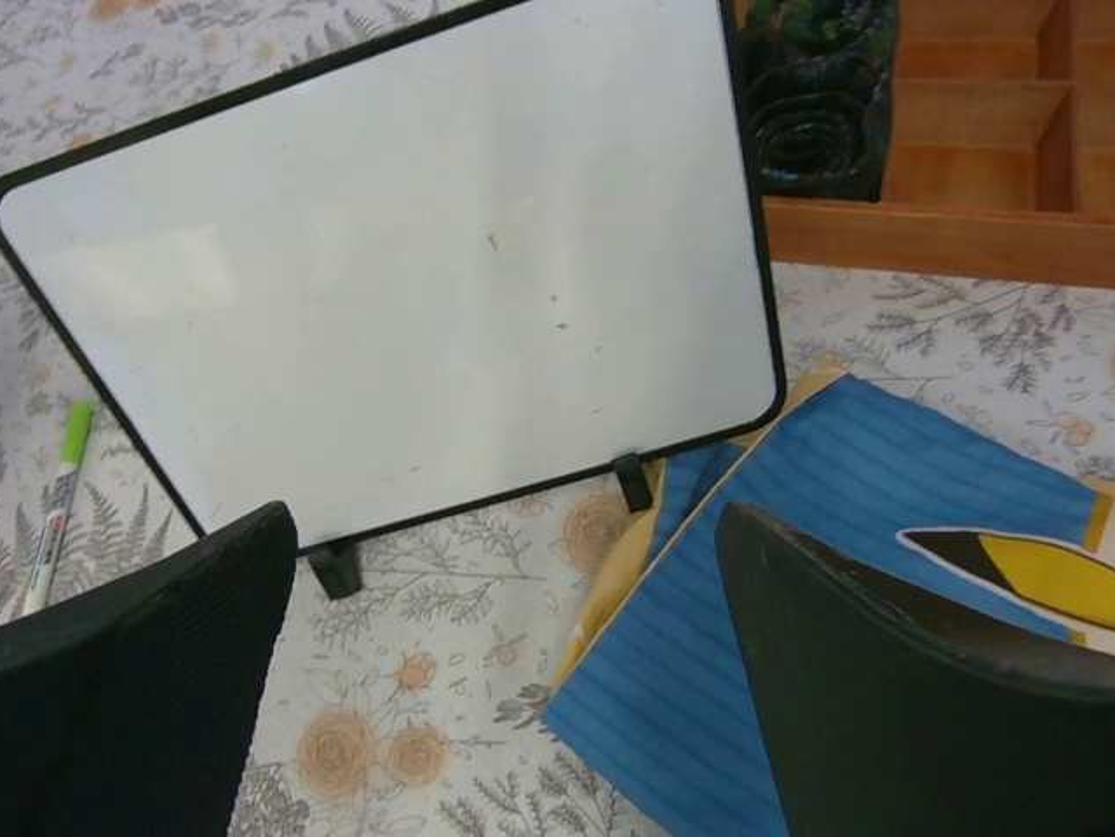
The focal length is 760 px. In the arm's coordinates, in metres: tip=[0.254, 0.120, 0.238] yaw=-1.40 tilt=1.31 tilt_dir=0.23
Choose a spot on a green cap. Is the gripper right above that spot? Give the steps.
Green cap: pixel (72, 428)
Where the gripper would land: (613, 657)
Error right in the image ≈ -0.333 m
Error up in the image ≈ 0.150 m
Image right, in the arm's axes = (cos(yaw), sin(yaw)) = (cos(-1.40), sin(-1.40)) = (0.170, -0.985)
Image up, in the arm's axes = (-sin(yaw), cos(yaw)) = (0.985, 0.170)
Move = error right · image right + error up · image up = -0.333 · (0.170, -0.985) + 0.150 · (0.985, 0.170) = (0.091, 0.354) m
New position = tip + move = (0.254, 0.120) + (0.091, 0.354) = (0.345, 0.474) m
Length of the move = √(0.091² + 0.354²) = 0.366 m
Lined up (within 0.02 m)? 0.366 ≥ 0.02, so no
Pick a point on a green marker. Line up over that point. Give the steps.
Green marker: pixel (51, 548)
Where the gripper would land: (613, 657)
Error right in the image ≈ -0.328 m
Error up in the image ≈ 0.073 m
Image right, in the arm's axes = (cos(yaw), sin(yaw)) = (cos(-1.40), sin(-1.40)) = (0.170, -0.985)
Image up, in the arm's axes = (-sin(yaw), cos(yaw)) = (0.985, 0.170)
Move = error right · image right + error up · image up = -0.328 · (0.170, -0.985) + 0.073 · (0.985, 0.170) = (0.016, 0.335) m
New position = tip + move = (0.254, 0.120) + (0.016, 0.335) = (0.270, 0.455) m
Length of the move = √(0.016² + 0.335²) = 0.335 m
Lined up before moving (within 0.02 m)? 0.335 ≥ 0.02, so no
